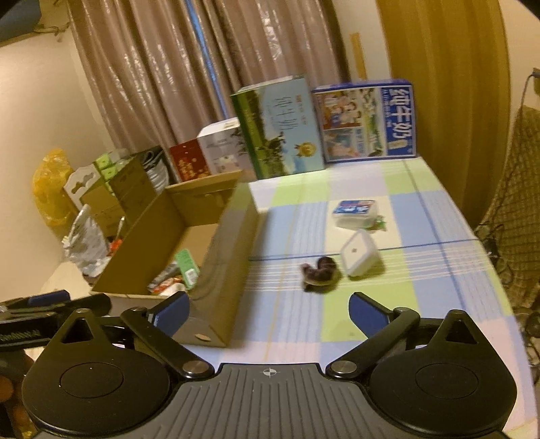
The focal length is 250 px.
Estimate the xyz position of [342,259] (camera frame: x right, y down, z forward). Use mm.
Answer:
(131, 46, 436)

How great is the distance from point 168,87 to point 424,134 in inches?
60.60

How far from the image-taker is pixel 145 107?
1476 mm

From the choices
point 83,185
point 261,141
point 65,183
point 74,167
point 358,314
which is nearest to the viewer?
point 358,314

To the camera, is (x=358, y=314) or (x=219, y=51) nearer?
(x=358, y=314)

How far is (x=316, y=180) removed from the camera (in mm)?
671

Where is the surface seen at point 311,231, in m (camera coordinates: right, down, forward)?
(0.088, -0.006, 0.518)

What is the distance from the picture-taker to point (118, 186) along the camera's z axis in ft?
3.80

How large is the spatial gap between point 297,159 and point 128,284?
0.54m

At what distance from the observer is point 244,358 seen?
13.25 inches

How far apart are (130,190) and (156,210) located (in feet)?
3.00

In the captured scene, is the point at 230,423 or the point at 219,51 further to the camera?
the point at 219,51

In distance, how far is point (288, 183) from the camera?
0.70m

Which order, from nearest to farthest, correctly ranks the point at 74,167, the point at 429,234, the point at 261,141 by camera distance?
the point at 429,234, the point at 261,141, the point at 74,167

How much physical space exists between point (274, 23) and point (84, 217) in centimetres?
148.2

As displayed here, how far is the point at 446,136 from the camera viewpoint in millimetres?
653

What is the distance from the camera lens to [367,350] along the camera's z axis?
0.209 ft

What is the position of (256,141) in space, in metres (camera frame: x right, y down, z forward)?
(-0.034, -0.257, 0.672)

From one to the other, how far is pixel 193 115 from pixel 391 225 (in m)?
1.56

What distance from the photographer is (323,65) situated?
1246 millimetres

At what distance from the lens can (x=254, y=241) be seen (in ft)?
1.77

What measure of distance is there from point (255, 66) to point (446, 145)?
118.0 centimetres

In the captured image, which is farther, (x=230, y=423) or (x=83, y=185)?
(x=83, y=185)
